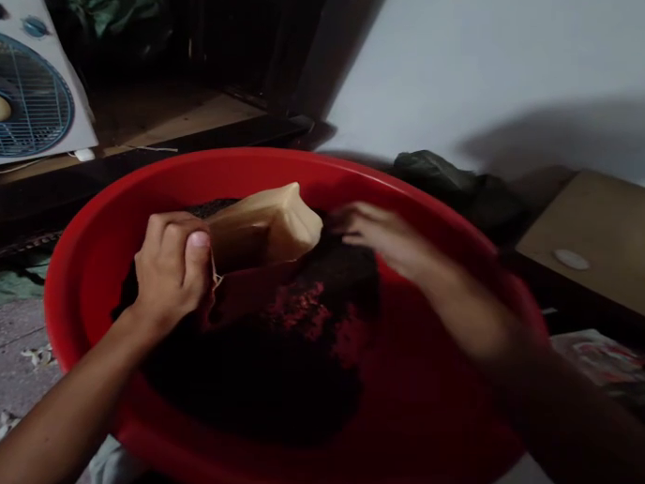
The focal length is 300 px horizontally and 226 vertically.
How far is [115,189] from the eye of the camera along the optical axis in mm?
392

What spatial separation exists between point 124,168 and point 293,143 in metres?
0.57

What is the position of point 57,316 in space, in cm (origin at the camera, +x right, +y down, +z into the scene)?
(-28.5, 11.8, 26.1)

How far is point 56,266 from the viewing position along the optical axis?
0.29 metres

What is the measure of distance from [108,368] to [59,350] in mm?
93

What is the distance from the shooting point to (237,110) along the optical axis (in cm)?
84.2

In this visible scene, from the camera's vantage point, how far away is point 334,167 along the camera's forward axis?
2.049 ft

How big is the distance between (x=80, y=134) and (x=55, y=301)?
1.641 feet

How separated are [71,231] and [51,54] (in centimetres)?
41.6

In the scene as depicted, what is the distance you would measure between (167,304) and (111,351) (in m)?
0.07

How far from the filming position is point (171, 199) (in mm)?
483

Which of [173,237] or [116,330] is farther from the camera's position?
[116,330]

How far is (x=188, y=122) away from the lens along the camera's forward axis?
2.465 feet

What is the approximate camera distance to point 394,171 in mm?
1227

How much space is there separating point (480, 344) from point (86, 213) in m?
0.49

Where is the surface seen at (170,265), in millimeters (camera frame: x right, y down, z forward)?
(-115, 27, 214)

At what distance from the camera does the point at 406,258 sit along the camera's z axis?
0.37 m

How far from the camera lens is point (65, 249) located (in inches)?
11.93

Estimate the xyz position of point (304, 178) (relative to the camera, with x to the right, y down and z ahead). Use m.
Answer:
(-0.032, -0.166, 0.617)
